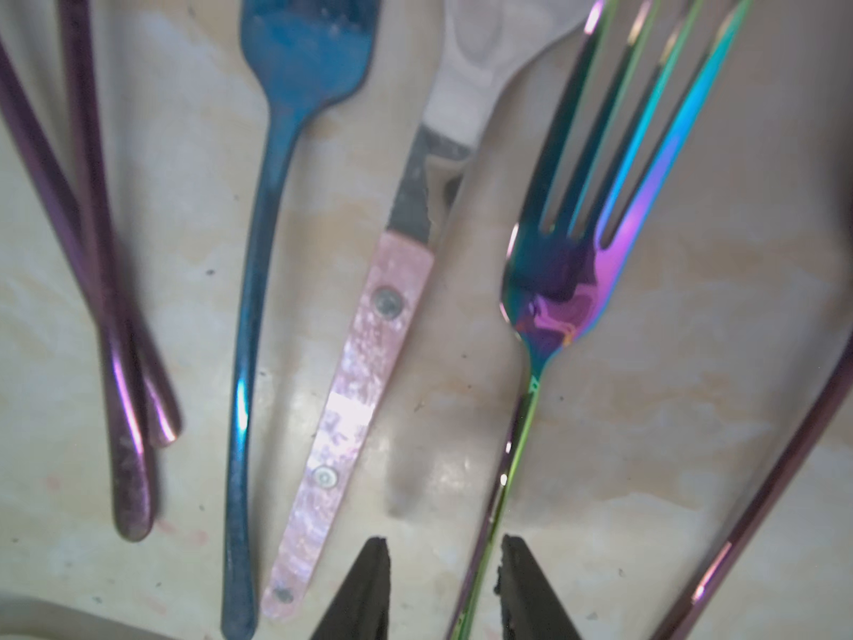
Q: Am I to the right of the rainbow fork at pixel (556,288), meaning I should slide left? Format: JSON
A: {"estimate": false}
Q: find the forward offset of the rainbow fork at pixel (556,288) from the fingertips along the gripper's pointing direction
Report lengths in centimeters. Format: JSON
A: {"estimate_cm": 1.3}
